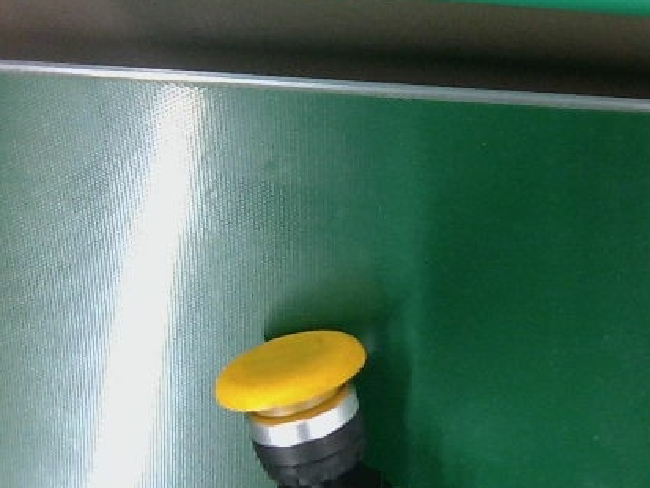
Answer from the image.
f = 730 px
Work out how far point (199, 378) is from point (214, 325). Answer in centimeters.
approx. 1.7 centimeters

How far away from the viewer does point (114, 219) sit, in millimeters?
approx. 201 millimeters

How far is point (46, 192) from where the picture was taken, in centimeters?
approx. 20.2 centimeters

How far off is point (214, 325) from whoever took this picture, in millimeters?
approx. 204 millimeters

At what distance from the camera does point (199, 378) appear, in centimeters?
approx. 20.9 centimeters

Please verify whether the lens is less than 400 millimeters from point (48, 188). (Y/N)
Y

